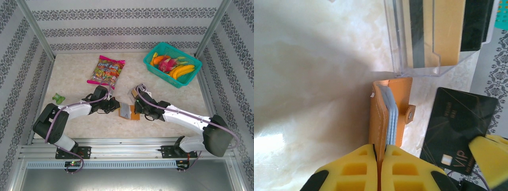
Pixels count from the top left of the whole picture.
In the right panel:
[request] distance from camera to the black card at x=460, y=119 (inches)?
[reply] Somewhere near 6.0 inches.
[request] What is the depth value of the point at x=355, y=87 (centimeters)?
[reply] 14.1 centimeters from the camera.
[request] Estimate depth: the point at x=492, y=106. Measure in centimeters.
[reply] Its depth is about 14.1 centimeters.
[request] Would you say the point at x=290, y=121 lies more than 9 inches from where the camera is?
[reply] no
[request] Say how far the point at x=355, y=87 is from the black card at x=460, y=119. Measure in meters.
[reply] ~0.107 meters
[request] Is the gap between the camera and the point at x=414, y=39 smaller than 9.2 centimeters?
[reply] no
